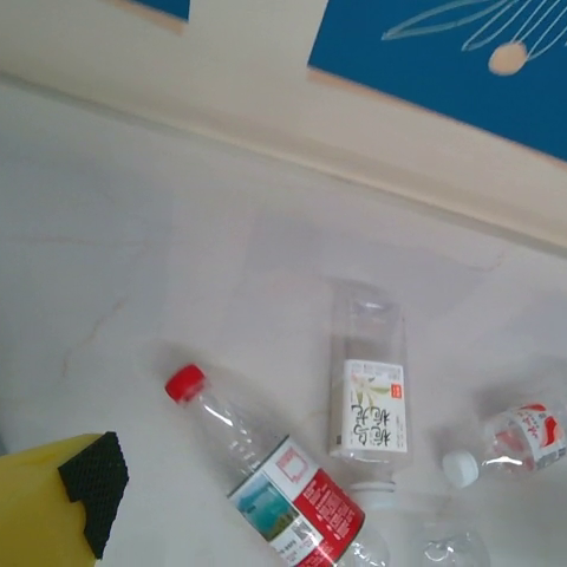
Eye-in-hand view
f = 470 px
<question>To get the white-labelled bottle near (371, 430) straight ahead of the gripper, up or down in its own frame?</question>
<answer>down</answer>
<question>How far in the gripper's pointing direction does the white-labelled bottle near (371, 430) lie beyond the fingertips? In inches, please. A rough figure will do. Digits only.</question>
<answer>9</answer>
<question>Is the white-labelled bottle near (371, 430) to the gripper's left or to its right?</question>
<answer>right</answer>
